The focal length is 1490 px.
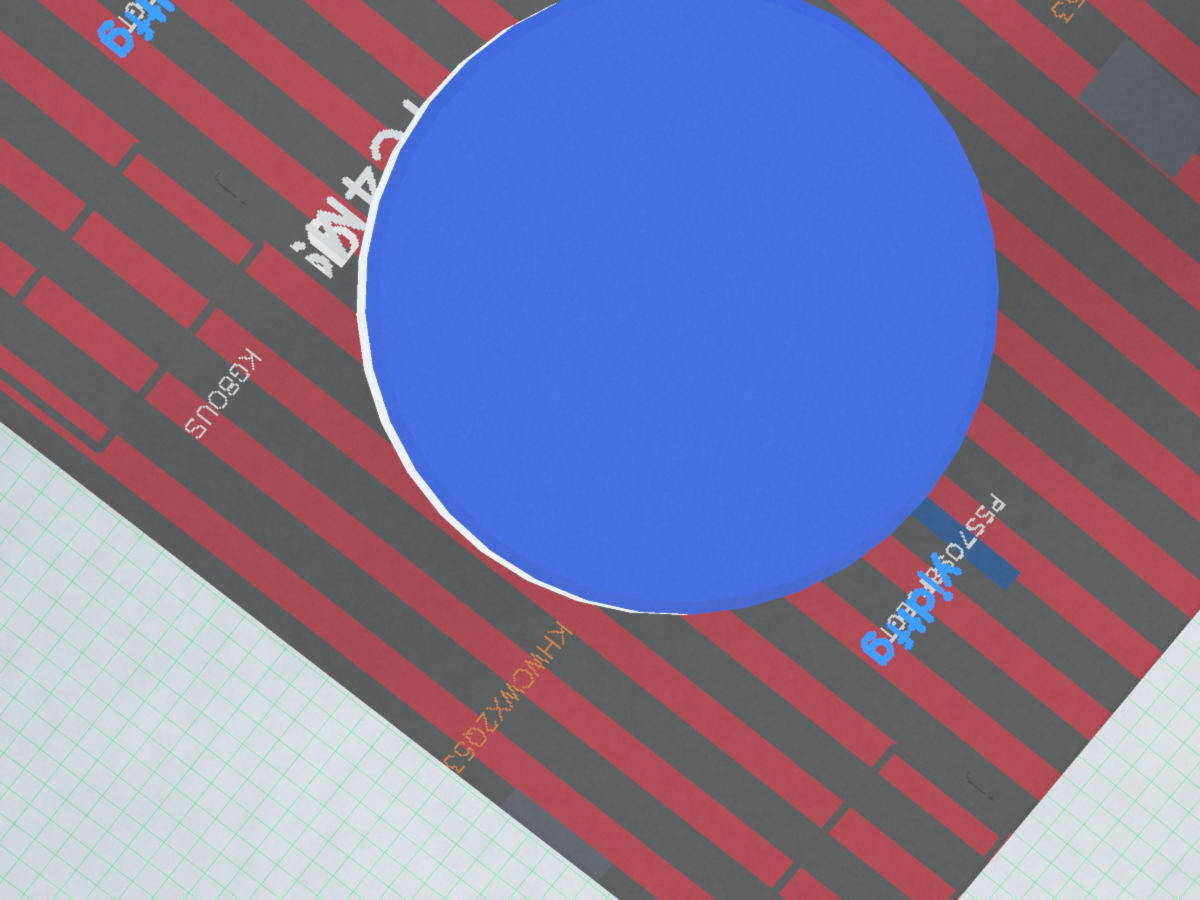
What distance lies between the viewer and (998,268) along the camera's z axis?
1.072ft

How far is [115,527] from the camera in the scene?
3.213 feet

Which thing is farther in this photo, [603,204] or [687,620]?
[687,620]

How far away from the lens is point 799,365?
189mm

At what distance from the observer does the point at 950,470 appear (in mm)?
330

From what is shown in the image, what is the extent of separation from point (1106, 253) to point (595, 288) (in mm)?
180

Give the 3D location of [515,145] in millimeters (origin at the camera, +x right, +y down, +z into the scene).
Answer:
(-11, -38, 186)

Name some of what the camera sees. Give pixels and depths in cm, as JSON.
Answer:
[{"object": "jar", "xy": [677, 299], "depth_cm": 18.8}]

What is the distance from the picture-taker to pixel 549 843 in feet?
1.10

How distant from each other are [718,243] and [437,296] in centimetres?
3.6

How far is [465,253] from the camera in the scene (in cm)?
18.7

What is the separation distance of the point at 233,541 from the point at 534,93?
17.2 cm

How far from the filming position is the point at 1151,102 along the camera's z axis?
32.5cm

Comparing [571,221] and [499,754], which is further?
[499,754]

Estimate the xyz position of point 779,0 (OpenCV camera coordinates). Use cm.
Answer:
(2.2, -5.6, 18.6)

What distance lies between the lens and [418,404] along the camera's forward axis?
18.9 cm

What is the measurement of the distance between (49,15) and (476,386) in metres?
0.18
